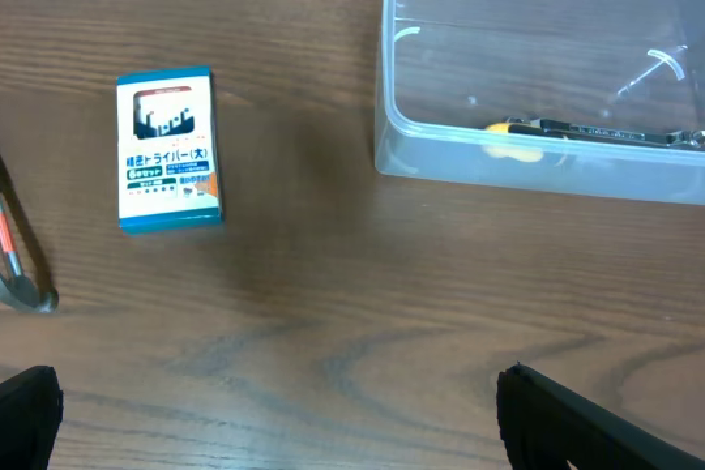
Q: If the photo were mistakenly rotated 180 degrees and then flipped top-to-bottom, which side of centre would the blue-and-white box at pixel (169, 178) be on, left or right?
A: right
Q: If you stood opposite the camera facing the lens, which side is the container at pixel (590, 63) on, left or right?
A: left
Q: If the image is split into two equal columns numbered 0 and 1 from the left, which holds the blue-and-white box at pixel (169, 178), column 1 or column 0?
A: column 0
